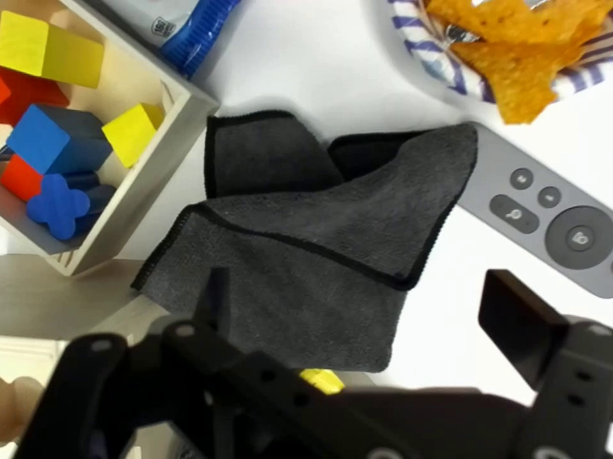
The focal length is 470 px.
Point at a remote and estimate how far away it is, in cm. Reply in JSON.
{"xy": [545, 213], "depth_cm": 28.1}
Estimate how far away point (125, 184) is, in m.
0.26
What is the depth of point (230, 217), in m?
0.26
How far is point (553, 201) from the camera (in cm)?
27.9
